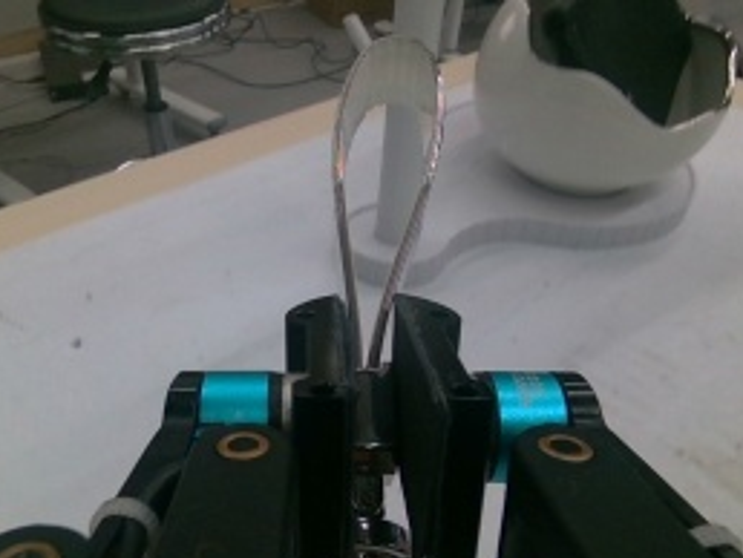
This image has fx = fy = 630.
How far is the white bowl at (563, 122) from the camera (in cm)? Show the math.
True size ≈ 12.3 cm
Edge pixels: (476, 88), (722, 117)
Size in the image = sqrt((722 - 476)^2 + (117 - 88)^2) = 248 px
Distance from the camera = focal length * true size / size in the image = 630 * 12.3 / 248 = 31.2 cm
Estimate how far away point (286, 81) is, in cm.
200.3
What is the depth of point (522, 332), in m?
0.296
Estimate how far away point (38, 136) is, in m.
1.727
